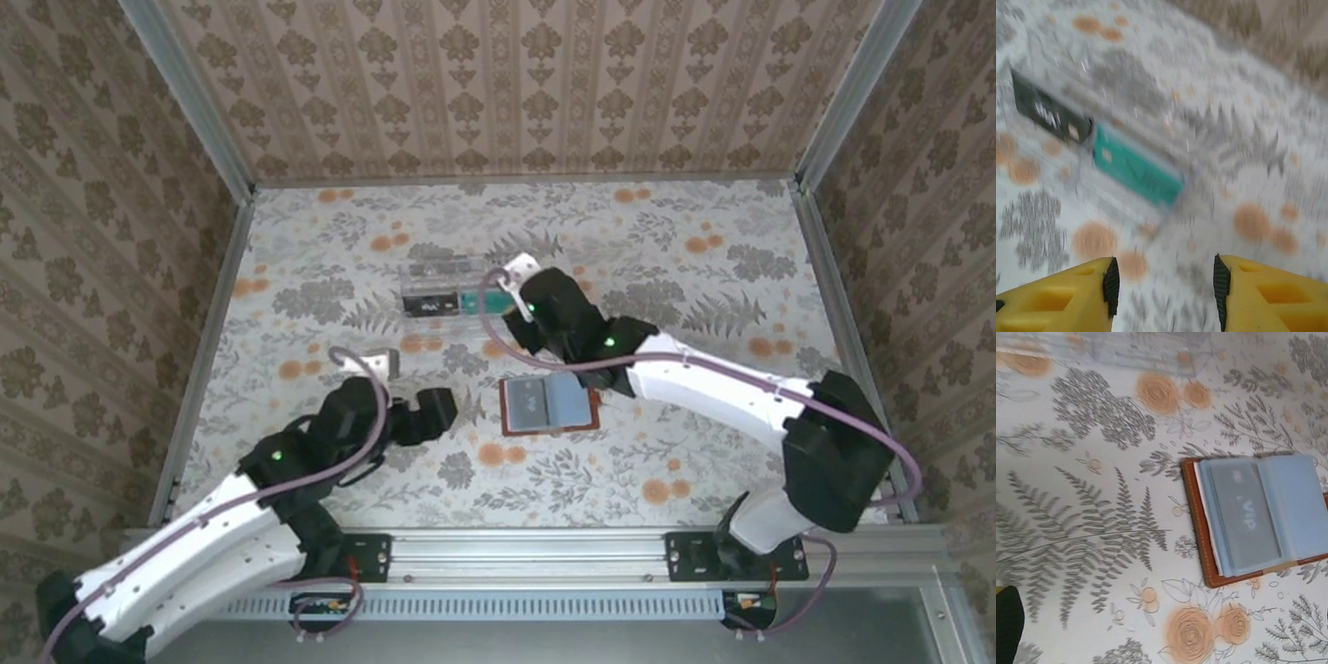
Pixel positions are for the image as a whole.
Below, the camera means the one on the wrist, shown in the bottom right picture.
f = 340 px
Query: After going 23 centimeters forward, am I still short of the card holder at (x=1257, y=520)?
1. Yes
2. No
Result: 2.
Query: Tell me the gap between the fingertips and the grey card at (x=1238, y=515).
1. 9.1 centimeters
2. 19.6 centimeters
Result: 2.
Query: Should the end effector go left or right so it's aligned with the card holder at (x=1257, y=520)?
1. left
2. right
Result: 2.
